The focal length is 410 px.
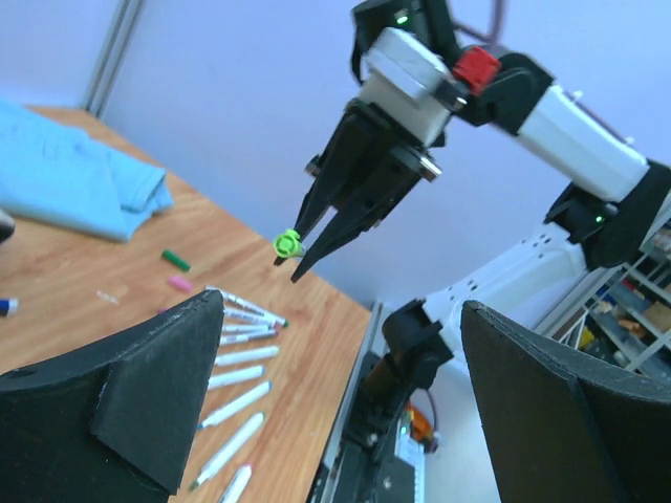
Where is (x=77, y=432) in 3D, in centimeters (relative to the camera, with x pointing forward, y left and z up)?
(6.9, 4.5, -3.0)

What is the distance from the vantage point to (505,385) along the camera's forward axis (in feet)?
0.349

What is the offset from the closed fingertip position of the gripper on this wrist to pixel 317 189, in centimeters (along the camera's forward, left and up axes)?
(14.7, 1.7, 6.6)

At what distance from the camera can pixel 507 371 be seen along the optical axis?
105 mm

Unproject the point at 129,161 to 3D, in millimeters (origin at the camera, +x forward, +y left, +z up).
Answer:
(667, 349, 153)

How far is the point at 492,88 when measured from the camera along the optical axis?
0.326 meters

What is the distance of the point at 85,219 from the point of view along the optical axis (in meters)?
0.506

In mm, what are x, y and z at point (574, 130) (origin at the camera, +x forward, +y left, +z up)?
(388, -222, 119)

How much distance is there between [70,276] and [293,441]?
0.304 meters

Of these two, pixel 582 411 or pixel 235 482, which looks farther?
pixel 235 482

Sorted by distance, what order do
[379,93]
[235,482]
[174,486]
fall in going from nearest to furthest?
[174,486] < [379,93] < [235,482]

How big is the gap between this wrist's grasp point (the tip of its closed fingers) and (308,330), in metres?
0.496

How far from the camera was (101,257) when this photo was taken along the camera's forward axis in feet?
1.643

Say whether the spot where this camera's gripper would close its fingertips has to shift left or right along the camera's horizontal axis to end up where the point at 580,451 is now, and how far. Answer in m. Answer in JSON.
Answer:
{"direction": "right", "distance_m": 0.044}

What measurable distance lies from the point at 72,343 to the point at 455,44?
0.430 m

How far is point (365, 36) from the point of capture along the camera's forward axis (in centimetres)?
30.8

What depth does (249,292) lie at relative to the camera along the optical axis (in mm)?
622

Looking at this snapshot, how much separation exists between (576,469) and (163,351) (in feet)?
0.306

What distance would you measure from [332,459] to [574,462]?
42.1cm

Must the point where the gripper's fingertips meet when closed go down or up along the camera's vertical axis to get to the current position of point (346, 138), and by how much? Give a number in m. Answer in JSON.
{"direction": "up", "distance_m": 0.097}

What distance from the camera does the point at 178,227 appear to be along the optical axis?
0.660 metres

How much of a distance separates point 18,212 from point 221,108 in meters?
0.445

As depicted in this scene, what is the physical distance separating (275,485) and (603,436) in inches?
15.01

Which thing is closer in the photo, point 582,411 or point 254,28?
point 582,411

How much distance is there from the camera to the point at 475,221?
779 mm

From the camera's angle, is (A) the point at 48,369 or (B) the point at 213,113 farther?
(B) the point at 213,113

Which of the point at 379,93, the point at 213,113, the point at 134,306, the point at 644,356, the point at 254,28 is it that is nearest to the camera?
the point at 379,93
